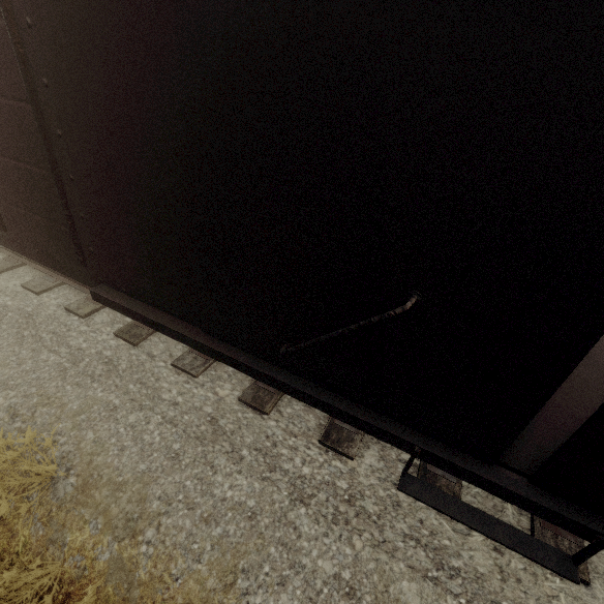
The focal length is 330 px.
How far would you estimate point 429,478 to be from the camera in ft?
10.9

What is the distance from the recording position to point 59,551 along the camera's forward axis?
2.87 m

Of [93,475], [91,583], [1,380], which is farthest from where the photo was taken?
[1,380]

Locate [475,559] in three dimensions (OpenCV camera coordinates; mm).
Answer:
(1485, 2214, 2844)

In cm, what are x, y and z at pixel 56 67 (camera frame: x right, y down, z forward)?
(-171, -162, 228)

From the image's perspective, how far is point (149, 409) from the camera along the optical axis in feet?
12.4

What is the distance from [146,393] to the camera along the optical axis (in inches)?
154

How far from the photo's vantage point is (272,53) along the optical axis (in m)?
1.61

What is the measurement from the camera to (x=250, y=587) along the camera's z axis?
261 cm

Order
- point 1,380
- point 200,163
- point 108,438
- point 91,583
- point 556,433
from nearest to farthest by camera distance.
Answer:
point 200,163 < point 556,433 < point 91,583 < point 108,438 < point 1,380

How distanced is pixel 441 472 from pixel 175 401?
2982 mm

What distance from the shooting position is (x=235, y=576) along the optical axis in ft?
8.70

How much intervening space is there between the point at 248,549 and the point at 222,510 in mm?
406

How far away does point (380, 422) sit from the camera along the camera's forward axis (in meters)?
2.36

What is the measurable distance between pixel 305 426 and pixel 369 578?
4.65 ft

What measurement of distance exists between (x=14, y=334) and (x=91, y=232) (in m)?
2.78

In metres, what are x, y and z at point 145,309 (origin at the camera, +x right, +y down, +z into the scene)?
(-1.48, 0.08, 3.08)

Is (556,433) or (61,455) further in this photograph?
(61,455)

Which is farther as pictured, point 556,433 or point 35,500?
point 35,500

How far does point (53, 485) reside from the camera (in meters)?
3.10

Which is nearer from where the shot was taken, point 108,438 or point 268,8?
point 268,8

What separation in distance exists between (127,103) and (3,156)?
190 cm

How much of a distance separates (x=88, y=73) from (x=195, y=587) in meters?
3.89
